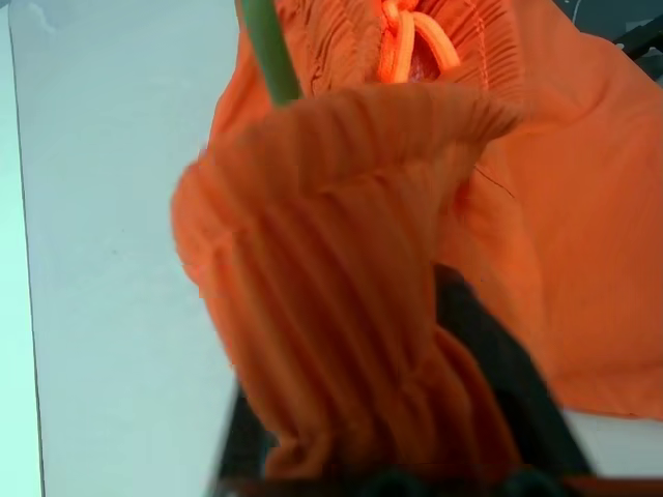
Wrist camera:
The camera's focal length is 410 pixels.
Tell me if the spot at 92,443 is nearer to the camera than 40 cm.
Answer: Yes.
Tell me if the spot at 223,196 is nearer to the camera than 10 cm.
Answer: Yes.
Tell me if the spot at 269,146 is nearer to the camera than 6 cm.
Answer: No.
Tell me if the spot at 75,136 is nearer to the camera than 80 cm.
Answer: Yes.
Tell me if the spot at 160,231 is nearer to the camera than 20 cm.
Answer: No.
